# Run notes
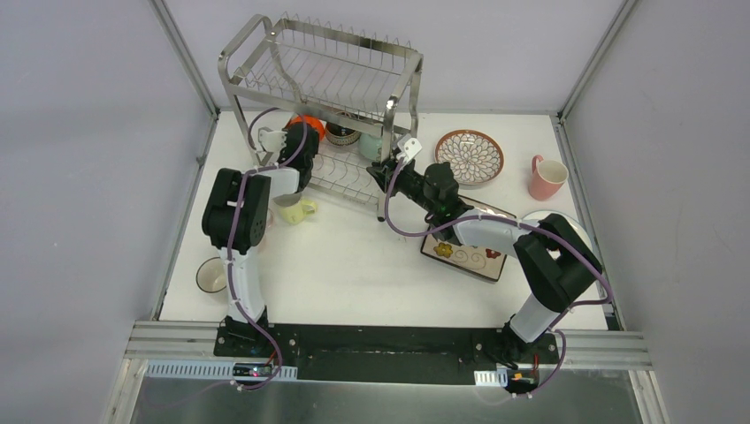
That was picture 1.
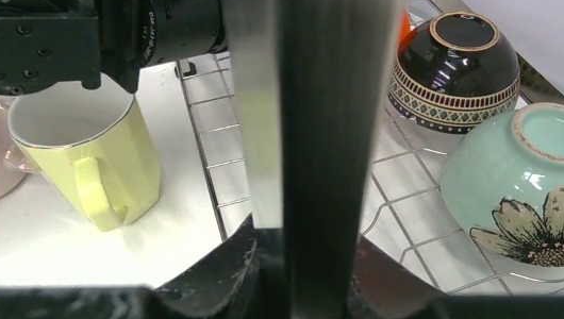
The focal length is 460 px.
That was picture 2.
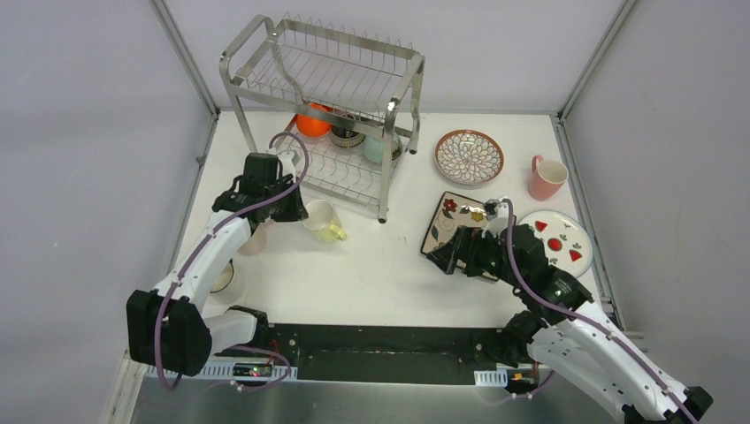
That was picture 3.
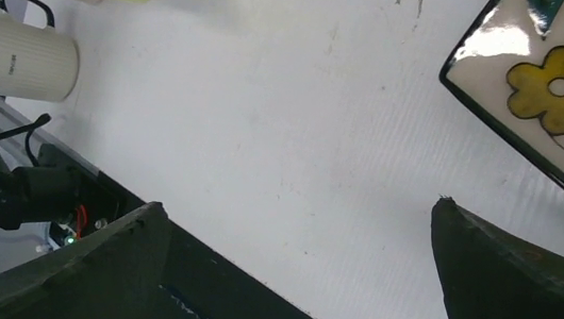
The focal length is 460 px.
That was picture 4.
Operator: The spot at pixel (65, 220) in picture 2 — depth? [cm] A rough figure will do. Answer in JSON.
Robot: {"result_cm": 39}
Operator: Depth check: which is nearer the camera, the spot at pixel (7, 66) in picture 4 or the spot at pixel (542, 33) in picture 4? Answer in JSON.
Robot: {"result": "spot at pixel (542, 33) in picture 4"}
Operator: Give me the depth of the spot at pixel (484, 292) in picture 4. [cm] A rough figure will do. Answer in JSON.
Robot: {"result_cm": 10}
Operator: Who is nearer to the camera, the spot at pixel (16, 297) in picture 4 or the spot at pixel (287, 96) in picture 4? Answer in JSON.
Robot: {"result": "spot at pixel (16, 297) in picture 4"}
